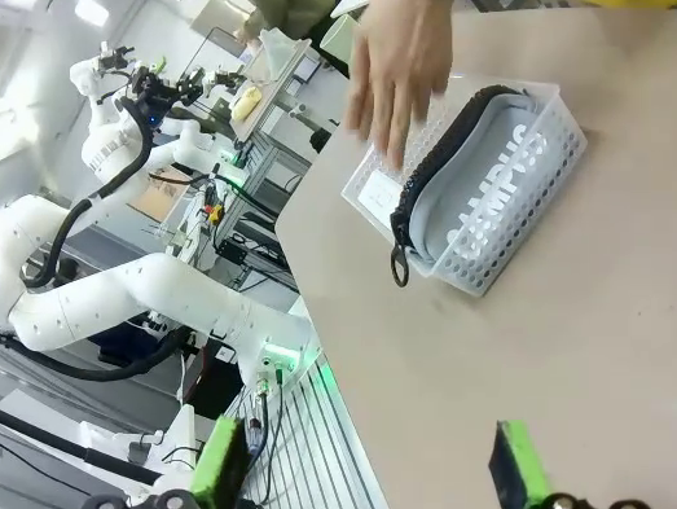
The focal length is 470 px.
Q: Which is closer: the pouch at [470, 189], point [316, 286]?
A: the pouch at [470, 189]
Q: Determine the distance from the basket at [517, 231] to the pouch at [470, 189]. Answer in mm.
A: 61 mm
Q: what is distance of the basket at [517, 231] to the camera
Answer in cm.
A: 43.5 cm
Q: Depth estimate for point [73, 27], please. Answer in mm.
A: 3730 mm
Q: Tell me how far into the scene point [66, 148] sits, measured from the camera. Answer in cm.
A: 473.3 cm
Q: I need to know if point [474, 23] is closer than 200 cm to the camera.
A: yes
